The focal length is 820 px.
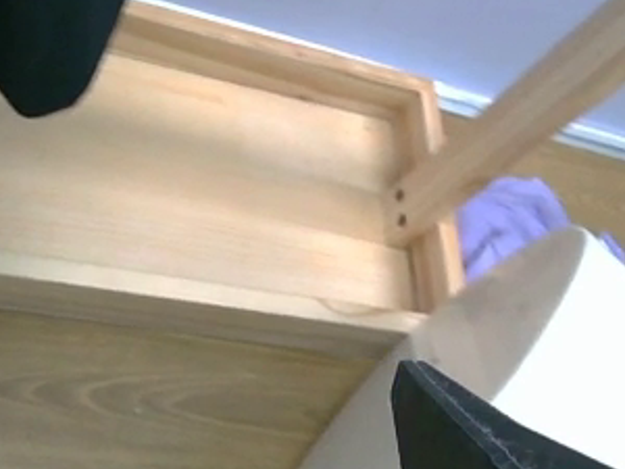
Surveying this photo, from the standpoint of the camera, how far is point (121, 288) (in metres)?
0.49

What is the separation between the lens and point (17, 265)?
46.4cm

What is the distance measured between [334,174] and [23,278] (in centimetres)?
29.1

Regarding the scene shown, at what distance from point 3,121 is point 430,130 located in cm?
33.6

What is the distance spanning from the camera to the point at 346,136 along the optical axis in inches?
27.56

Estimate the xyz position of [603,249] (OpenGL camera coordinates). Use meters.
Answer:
(0.140, -0.008, -0.414)

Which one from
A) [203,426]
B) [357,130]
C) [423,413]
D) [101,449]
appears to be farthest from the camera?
[357,130]

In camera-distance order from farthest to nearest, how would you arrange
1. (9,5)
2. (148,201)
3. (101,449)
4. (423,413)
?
(148,201) > (101,449) > (9,5) > (423,413)

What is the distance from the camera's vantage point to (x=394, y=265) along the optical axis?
2.166 feet

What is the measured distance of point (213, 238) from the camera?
1.945ft

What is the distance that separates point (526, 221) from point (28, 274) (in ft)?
1.41

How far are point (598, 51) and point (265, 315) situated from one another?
0.26 metres

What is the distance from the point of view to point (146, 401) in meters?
0.52

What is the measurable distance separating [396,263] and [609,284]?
0.28 metres

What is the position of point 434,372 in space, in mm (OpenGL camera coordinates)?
(20, -23, -137)

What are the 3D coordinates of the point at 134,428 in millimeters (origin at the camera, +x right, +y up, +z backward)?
(-113, -123, -506)

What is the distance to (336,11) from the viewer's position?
714mm

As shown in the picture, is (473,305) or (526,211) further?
(526,211)

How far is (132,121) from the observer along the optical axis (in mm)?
605

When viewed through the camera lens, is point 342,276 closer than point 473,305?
No

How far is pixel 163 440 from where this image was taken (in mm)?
511

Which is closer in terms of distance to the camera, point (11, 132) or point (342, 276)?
point (11, 132)

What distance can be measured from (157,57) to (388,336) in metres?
0.28
